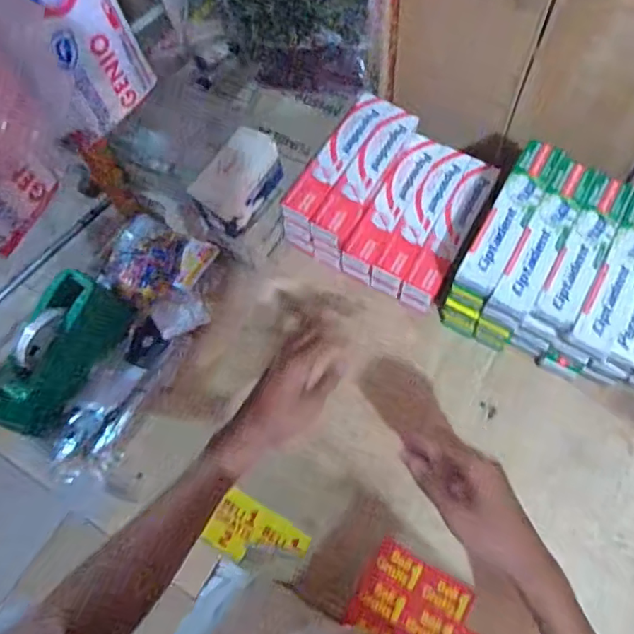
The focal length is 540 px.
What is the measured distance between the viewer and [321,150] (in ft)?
2.353

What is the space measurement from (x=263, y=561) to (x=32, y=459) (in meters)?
0.300

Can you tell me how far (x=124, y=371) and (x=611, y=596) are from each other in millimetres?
645

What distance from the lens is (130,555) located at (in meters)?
0.493

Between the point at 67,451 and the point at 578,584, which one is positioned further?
the point at 67,451

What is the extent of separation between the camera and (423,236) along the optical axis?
0.704m

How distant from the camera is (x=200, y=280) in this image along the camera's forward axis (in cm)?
75.5

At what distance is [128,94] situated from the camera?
51.5 cm

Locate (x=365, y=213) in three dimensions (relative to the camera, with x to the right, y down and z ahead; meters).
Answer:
(0.067, -0.141, 0.716)

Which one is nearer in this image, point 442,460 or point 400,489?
point 442,460

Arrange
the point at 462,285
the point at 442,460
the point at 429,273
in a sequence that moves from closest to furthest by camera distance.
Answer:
the point at 442,460, the point at 462,285, the point at 429,273

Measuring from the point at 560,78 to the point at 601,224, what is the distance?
214mm

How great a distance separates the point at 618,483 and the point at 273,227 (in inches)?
21.49

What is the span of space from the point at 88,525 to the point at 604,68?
844mm

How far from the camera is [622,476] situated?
64.6 centimetres

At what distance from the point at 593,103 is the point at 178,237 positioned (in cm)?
59.6

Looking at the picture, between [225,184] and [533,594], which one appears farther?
[225,184]

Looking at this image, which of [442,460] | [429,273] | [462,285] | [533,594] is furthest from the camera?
[429,273]

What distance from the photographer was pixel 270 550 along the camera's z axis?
0.658 metres

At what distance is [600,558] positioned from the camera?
0.624m

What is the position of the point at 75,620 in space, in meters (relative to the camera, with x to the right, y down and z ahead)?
(-0.188, 0.237, 0.463)

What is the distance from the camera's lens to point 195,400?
2.421ft

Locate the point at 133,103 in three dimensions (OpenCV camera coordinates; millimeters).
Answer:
(-177, -208, 524)
